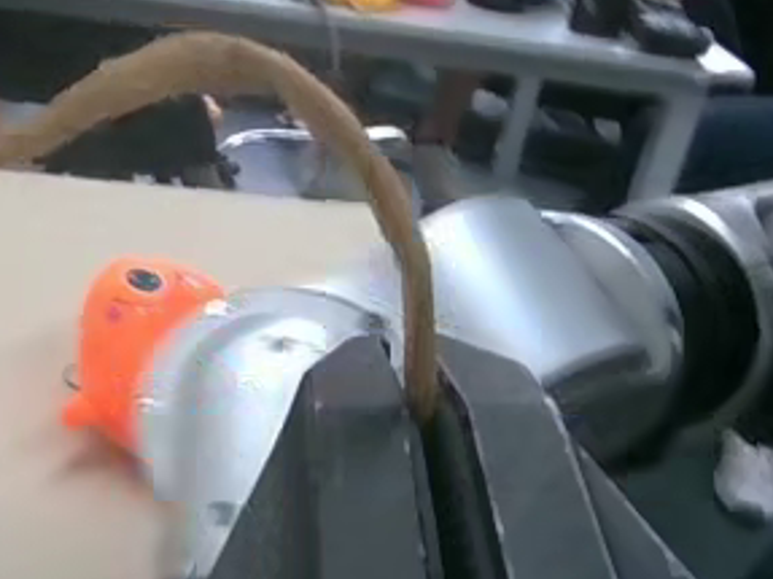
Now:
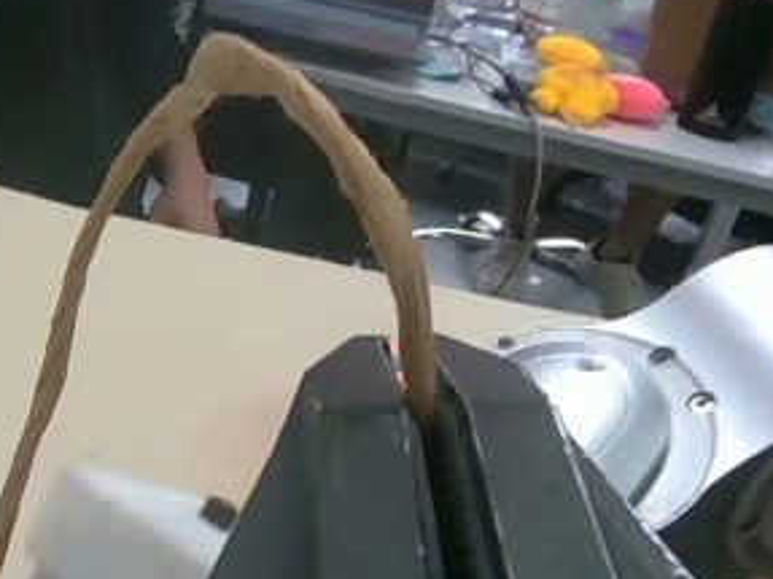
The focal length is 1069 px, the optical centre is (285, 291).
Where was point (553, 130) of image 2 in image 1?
[344, 19]
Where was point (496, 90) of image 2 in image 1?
out of view
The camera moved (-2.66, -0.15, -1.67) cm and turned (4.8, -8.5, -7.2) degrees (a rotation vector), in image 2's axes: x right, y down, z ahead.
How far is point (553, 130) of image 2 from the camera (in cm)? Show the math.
In image 1: (344, 19)
Lens distortion: small
Without the rotation = (344, 19) rotated by (-4.8, 8.5, 7.2) degrees = (531, 127)
Shift in x = 531 - 553 = -22 px
Pixels from centre = 531 - 285 = 246 px
Depth = (focal length × move right - pixels from centre × move ahead) / shift = (1069 × (-2.66) - 246 × (-1.67)) / (-22) = (-2843.54 - (-410.82)) / (-22) = -2432.72 / (-22) = 110.6 cm
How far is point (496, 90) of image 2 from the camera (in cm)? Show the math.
In image 1: out of view, so can't triangulate
Estimated depth ≈ 115.4 cm
